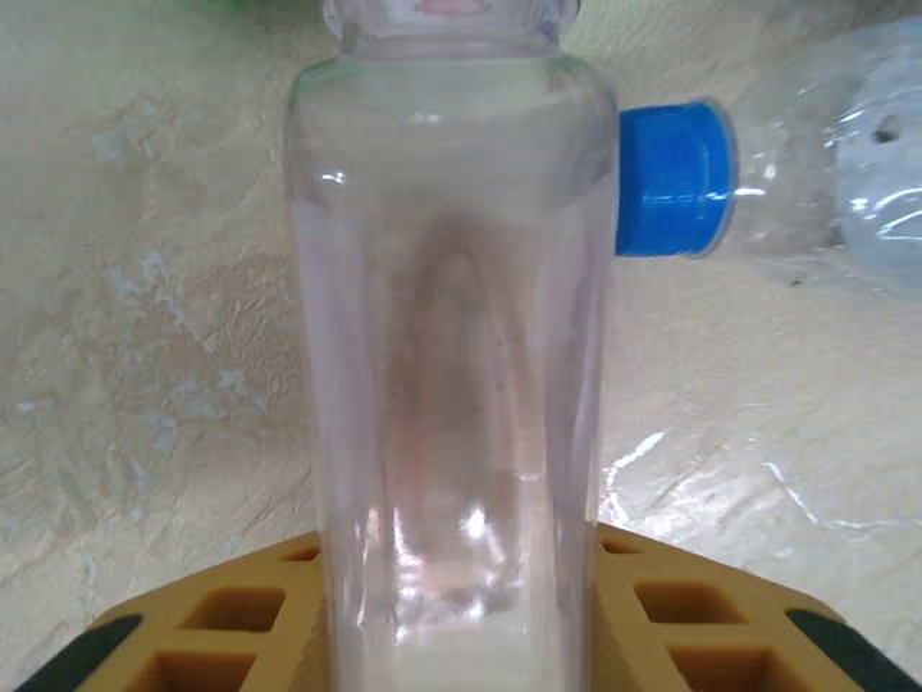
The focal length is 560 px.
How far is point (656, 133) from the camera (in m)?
0.105
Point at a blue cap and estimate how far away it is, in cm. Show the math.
Position in the image: (677, 147)
Endpoints: (673, 253), (680, 105)
Span in the image = sqrt((680 - 673)^2 + (253 - 105)^2) = 148 px
Physical span: about 2.8 cm
Depth = focal length * physical span / span in the image = 560 * 2.8 / 148 = 10.6 cm
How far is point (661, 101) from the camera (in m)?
0.141
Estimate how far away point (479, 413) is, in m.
0.070
